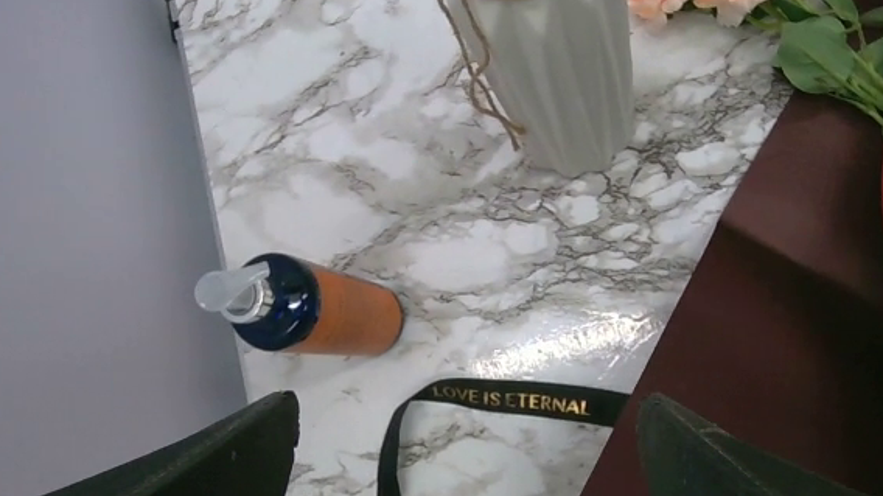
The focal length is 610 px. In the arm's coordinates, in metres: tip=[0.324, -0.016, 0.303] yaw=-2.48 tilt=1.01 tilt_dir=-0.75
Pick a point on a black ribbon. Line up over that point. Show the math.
Black ribbon: pixel (591, 406)
Going straight down, the gripper lands at: (580, 401)
Gap right in the image ≈ 0.008 m
Gap up in the image ≈ -0.003 m
Image right, in the arm's axes = (cos(yaw), sin(yaw)) = (cos(-2.48), sin(-2.48)) = (-0.789, -0.614)
Image up, in the arm's axes = (-sin(yaw), cos(yaw)) = (0.614, -0.789)
Move = gap right · image right + gap up · image up = 0.008 · (-0.789, -0.614) + (-0.003) · (0.614, -0.789) = (-0.008, -0.003) m
Goal = tip + move = (0.324, -0.016) + (-0.008, -0.003) = (0.316, -0.019) m
Distance to move = √((-0.008)² + (-0.003)²) = 0.009 m
Lined up before the move (within 0.02 m)? 0.009 < 0.02, so yes
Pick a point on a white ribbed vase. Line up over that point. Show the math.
White ribbed vase: pixel (560, 50)
Going straight down, the gripper lands at: (580, 401)
Gap right in the image ≈ 0.012 m (as if seen from straight overhead; perspective puts the point's pixel left of the landing spot)
Gap up in the image ≈ 0.153 m
Image right, in the arm's axes = (cos(yaw), sin(yaw)) = (cos(-2.48), sin(-2.48)) = (-0.789, -0.614)
Image up, in the arm's axes = (-sin(yaw), cos(yaw)) = (0.614, -0.789)
Move = gap right · image right + gap up · image up = 0.012 · (-0.789, -0.614) + 0.153 · (0.614, -0.789) = (0.084, -0.128) m
Goal = tip + move = (0.324, -0.016) + (0.084, -0.128) = (0.408, -0.144) m
Distance to move = √(0.084² + (-0.128)²) = 0.153 m
Lined up before the move (within 0.02 m)? 0.153 ≥ 0.02, so no
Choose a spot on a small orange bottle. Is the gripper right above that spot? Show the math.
Small orange bottle: pixel (288, 305)
Going straight down, the gripper lands at: (580, 401)
Gap right in the image ≈ -0.140 m
Gap up in the image ≈ 0.052 m
Image right, in the arm's axes = (cos(yaw), sin(yaw)) = (cos(-2.48), sin(-2.48)) = (-0.789, -0.614)
Image up, in the arm's axes = (-sin(yaw), cos(yaw)) = (0.614, -0.789)
Move = gap right · image right + gap up · image up = -0.140 · (-0.789, -0.614) + 0.052 · (0.614, -0.789) = (0.142, 0.045) m
Goal = tip + move = (0.324, -0.016) + (0.142, 0.045) = (0.466, 0.029) m
Distance to move = √(0.142² + 0.045²) = 0.149 m
Lined up (within 0.02 m)? 0.149 ≥ 0.02, so no
